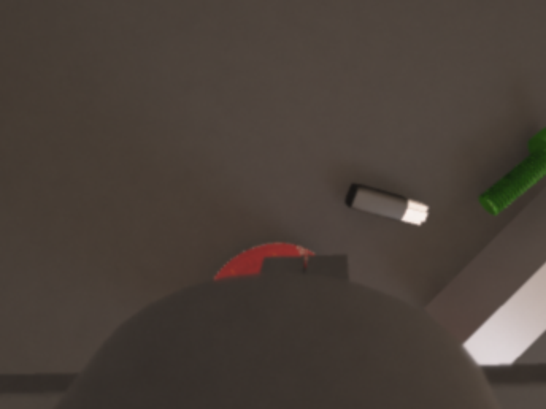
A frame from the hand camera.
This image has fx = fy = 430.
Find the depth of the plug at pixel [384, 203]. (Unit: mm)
234 millimeters.
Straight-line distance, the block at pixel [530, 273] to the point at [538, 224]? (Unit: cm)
3.7 centimeters.
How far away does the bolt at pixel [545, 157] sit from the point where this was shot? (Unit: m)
0.238 meters.
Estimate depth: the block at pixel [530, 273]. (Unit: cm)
24.2 centimeters.
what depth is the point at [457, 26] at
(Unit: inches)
8.6 inches.
